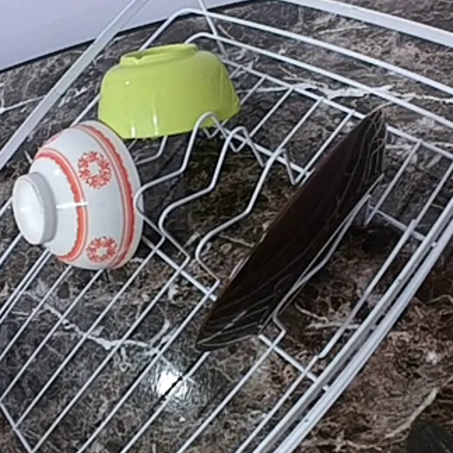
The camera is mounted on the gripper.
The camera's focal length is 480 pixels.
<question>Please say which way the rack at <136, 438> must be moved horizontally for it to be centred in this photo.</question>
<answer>right</answer>
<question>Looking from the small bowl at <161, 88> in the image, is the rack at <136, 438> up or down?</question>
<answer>down</answer>
